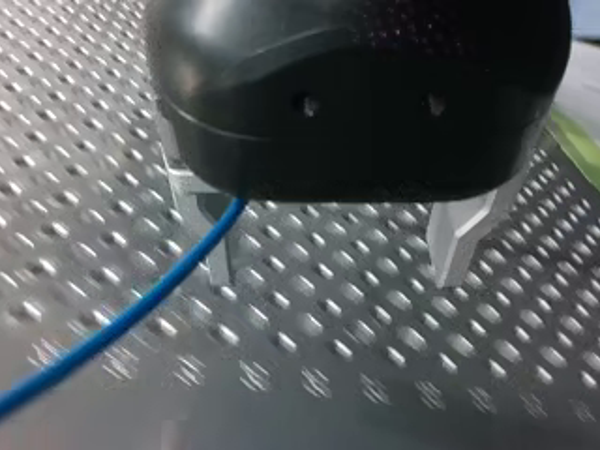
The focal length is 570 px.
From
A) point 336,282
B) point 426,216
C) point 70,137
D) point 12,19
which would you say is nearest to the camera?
point 336,282

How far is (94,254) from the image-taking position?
0.655ft

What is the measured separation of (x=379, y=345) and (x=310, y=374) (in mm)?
32

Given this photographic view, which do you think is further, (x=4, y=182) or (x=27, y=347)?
(x=4, y=182)

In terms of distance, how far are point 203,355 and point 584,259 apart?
212 millimetres

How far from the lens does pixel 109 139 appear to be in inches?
10.35

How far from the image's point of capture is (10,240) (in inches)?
7.62

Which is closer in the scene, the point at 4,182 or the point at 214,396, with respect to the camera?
the point at 214,396

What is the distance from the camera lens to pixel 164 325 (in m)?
0.182

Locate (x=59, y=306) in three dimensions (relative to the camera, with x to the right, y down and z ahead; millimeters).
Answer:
(-75, 25, 177)

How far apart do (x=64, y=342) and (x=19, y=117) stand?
0.134 m

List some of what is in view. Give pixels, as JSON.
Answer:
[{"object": "blue cable", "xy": [124, 317]}]

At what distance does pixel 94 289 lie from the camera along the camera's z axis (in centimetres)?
18.6

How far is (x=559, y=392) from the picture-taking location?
0.208m

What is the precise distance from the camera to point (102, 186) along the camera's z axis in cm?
23.2

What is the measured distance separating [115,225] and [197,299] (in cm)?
4.6

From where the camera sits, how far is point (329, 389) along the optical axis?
180 millimetres

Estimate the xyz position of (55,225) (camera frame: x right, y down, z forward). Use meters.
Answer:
(-0.088, 0.000, 0.205)
